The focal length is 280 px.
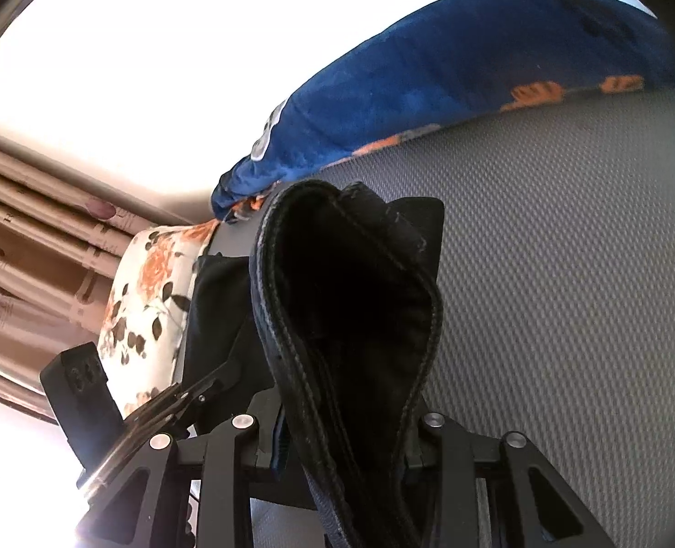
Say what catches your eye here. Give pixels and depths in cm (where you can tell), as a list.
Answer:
- floral pillow (149, 299): 60.1 cm
- pants (350, 314)

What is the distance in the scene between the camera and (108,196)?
2.473ft

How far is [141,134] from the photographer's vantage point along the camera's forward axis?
0.479 meters

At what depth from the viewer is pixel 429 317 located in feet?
0.285

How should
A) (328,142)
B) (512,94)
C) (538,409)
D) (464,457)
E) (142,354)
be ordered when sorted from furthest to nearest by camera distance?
(142,354), (328,142), (512,94), (538,409), (464,457)

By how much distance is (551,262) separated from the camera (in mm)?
148

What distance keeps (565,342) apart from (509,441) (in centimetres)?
10.3

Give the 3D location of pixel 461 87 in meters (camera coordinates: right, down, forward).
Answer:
(0.108, -0.167, 0.191)

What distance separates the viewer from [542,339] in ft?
0.450

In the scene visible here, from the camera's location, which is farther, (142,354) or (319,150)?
(142,354)

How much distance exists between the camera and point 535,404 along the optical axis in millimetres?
124

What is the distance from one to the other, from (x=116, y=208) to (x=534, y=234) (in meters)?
1.146

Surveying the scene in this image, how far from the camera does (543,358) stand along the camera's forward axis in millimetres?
131

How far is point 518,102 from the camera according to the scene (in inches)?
7.02

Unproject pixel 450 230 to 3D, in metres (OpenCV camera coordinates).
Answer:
(0.091, -0.036, 0.213)

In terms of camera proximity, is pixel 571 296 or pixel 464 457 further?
pixel 571 296

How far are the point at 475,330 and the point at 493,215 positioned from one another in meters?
0.090

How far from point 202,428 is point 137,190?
36.55 inches
